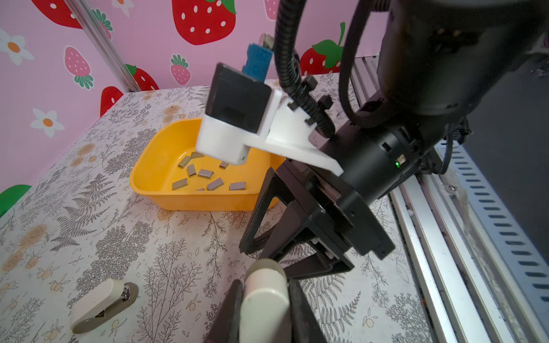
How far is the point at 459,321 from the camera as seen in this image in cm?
19.5

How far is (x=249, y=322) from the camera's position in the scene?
0.079 m

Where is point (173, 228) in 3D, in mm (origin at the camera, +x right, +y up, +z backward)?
(-149, -72, -306)

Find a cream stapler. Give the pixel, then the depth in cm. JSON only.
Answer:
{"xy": [264, 311], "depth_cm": 7.9}

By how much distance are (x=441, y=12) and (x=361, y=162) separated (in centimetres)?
7.6

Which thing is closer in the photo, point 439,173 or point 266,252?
point 266,252

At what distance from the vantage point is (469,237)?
23.6 centimetres

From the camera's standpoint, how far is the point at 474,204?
0.853 ft

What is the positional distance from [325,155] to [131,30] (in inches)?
28.92

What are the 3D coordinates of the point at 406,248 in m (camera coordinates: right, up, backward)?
(0.188, -0.087, -0.258)

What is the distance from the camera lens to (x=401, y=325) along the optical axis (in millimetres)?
200

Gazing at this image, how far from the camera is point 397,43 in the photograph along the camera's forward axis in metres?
0.091

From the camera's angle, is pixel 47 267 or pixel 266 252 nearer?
pixel 266 252

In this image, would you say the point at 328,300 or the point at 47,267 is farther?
the point at 47,267

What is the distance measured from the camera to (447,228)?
25.0cm

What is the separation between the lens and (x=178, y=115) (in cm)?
51.0

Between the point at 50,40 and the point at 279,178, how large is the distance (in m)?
0.709

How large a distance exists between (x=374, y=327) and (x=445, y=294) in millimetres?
89
